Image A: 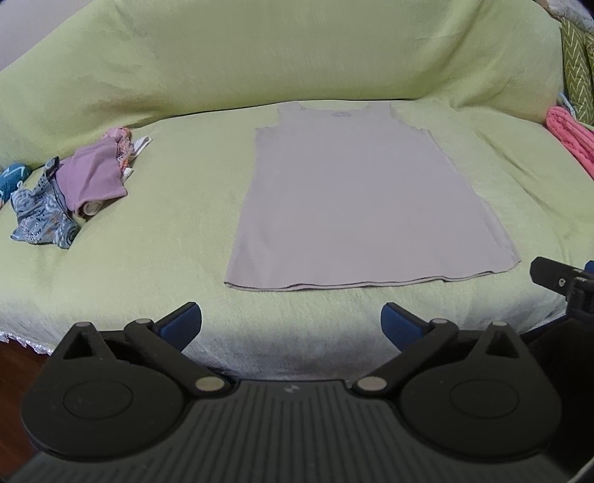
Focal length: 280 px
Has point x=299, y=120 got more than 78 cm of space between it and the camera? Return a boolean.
False
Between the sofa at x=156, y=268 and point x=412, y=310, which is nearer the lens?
Point x=412, y=310.
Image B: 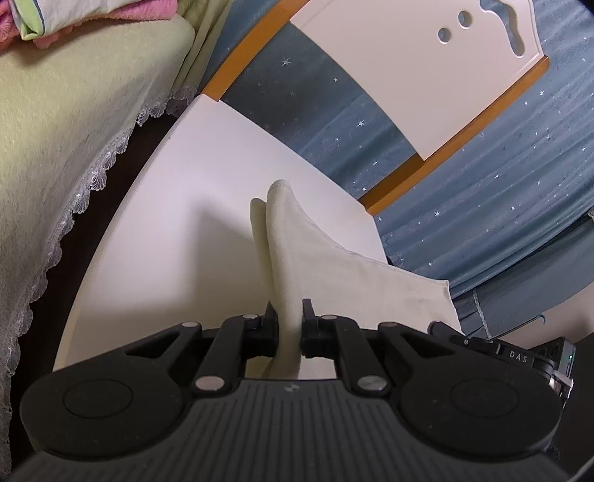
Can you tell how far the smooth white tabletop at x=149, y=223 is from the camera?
~17.2 cm.
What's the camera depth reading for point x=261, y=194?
~28.1 cm.
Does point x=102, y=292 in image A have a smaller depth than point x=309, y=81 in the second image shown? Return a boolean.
True
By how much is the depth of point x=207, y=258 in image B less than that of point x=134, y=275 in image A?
12.7 cm.
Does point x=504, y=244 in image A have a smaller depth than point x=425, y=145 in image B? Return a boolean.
True
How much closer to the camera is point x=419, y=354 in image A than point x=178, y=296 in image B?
9.2 cm.
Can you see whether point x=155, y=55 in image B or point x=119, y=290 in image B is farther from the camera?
Point x=155, y=55 in image B.
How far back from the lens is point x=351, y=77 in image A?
~61.0 cm.
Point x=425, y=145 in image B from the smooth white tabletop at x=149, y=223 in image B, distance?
~42.6 cm.
